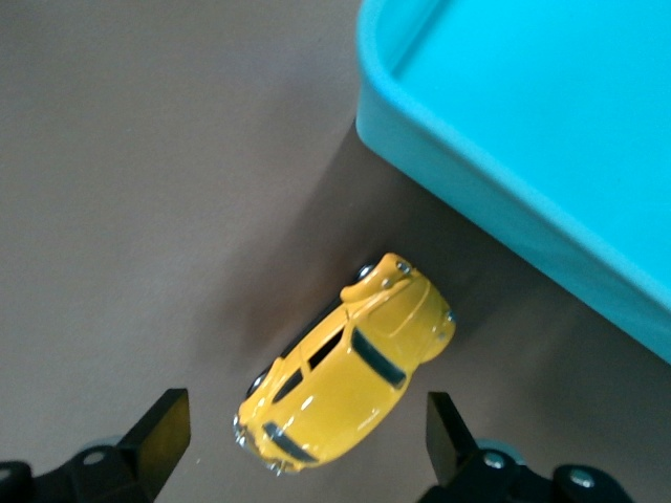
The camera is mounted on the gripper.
[INFO] the turquoise bin near (545, 146) distance to camera (centimeters): 18
[INFO] the yellow beetle car near (346, 367) or point (514, 265) nearer camera: yellow beetle car near (346, 367)
[INFO] viewer distance to point (107, 247) (centimeters): 18
[INFO] depth to point (189, 208) (centimeters): 18
[INFO] 3D distance between point (514, 265) and the turquoise bin near (545, 146) (centimeters): 6
[INFO] estimated 3D distance, point (107, 247) to point (446, 464) (centimeters): 16
[INFO] larger camera distance point (446, 464) or point (131, 239): point (131, 239)
